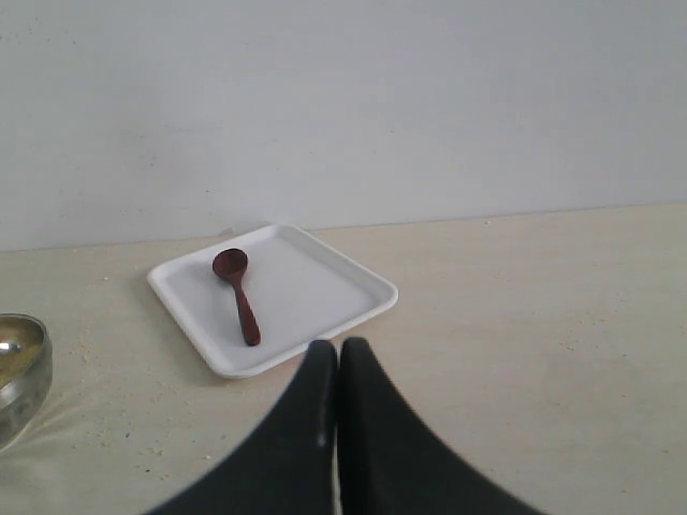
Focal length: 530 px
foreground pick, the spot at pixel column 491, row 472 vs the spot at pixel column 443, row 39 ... the spot at pixel column 491, row 472
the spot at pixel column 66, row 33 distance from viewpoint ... 60.0 centimetres
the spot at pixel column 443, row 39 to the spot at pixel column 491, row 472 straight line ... 44.3 centimetres
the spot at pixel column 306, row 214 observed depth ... 69.7 centimetres
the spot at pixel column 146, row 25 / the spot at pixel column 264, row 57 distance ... 13.3 centimetres
